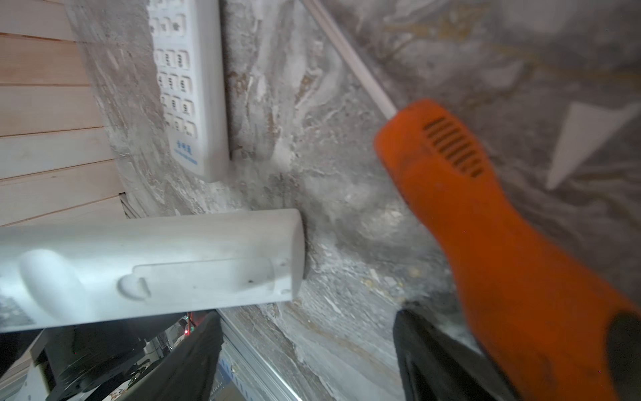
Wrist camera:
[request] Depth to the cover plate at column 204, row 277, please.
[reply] 9.9 cm
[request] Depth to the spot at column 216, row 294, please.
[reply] 10.3 cm
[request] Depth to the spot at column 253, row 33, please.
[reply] 10.4 cm
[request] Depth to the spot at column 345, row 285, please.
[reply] 11.3 cm
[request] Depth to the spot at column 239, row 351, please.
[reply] 26.4 cm
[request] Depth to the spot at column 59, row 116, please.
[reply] 40.6 cm
